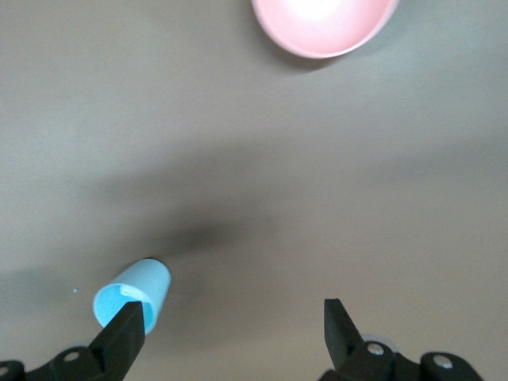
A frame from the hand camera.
Need the left-right offset of the light-blue cup wrt the fingertips.
12.3 cm to the left.
If the hand keeps moving straight where it points, how far until the fingertips are level with the light-blue cup?
Approximately 20.7 cm.
